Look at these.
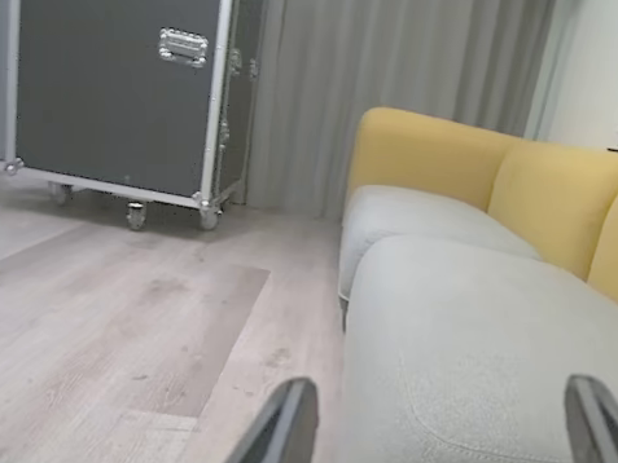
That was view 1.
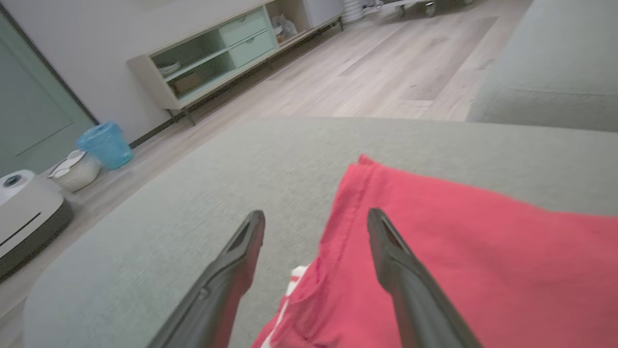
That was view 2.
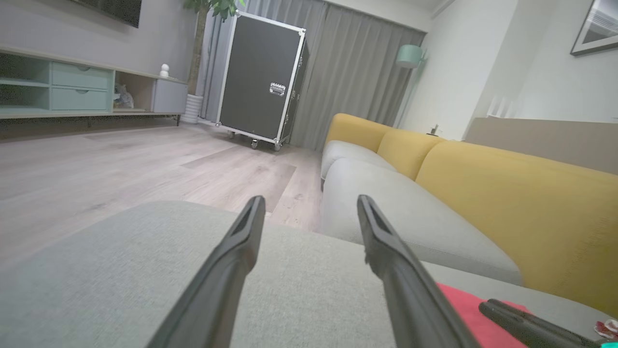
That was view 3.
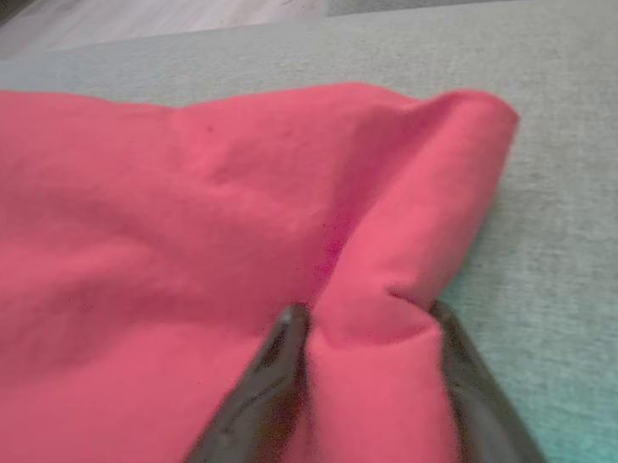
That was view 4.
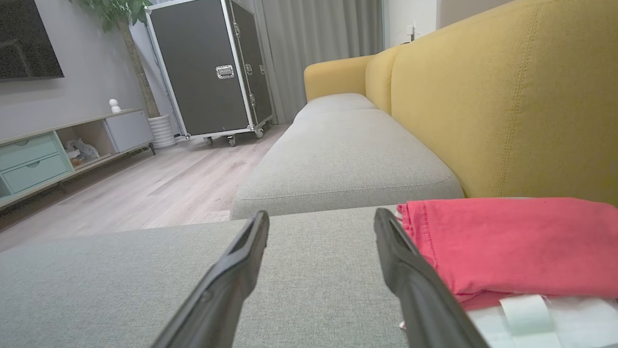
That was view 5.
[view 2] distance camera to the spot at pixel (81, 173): 1.65 meters
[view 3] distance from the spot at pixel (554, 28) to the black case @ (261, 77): 2.36 meters
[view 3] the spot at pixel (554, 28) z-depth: 1.47 meters
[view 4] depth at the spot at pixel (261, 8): 1.24 meters
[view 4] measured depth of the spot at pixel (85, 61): 0.30 meters
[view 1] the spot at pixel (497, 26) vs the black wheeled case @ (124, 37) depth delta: 1.01 meters
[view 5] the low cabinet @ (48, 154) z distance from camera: 1.83 meters
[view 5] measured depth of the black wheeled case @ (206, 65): 2.48 meters
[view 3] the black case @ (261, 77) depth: 2.44 meters
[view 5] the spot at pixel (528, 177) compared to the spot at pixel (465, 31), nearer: the spot at pixel (528, 177)
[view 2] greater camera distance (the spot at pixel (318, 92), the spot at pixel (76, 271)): the spot at pixel (318, 92)
